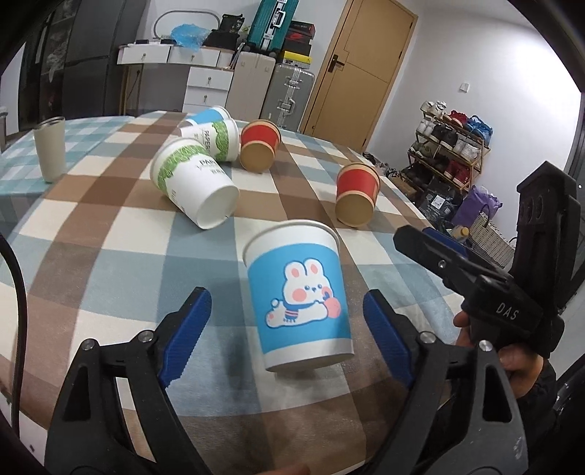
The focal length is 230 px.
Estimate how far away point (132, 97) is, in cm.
149.1
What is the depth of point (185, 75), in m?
1.55
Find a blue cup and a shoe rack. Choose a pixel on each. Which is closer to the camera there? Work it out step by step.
Blue cup: at (295, 277), depth: about 12.3 cm
Shoe rack: at (476, 165), depth: about 118.9 cm
Depths: 12.3 < 118.9
Closer: blue cup
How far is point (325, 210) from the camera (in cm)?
32.0
